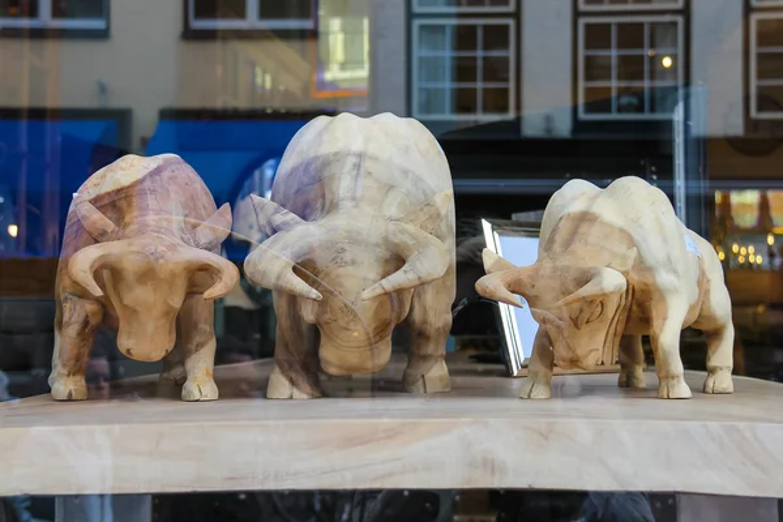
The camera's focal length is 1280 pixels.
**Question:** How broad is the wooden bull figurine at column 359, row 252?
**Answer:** Approx. 0.21 m.

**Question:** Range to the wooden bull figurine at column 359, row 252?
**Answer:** Approx. 1.30 m.

